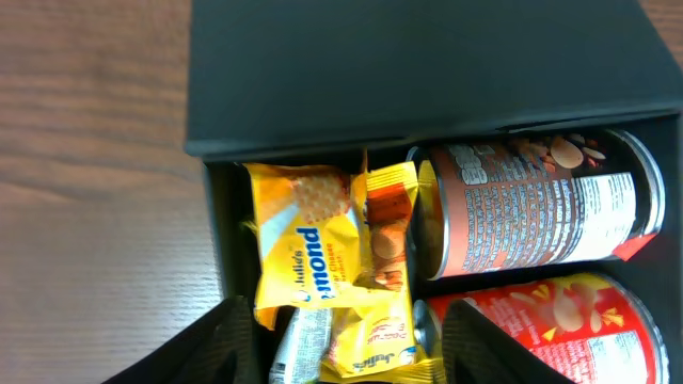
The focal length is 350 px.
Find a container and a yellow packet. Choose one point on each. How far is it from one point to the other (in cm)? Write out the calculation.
Container: pixel (541, 198), depth ~ 14.7 cm
Yellow packet: pixel (310, 197), depth ~ 13.9 cm
Difference in the image plane ~ 9.8 cm
Depth difference = 14.7 - 13.9 = 0.8 cm
Distance = sqrt(difference in the image plane**2 + depth difference**2) = sqrt(9.8**2 + 0.8**2) = 9.8 cm
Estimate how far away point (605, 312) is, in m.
0.164
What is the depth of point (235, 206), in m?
0.151
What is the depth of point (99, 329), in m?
0.202
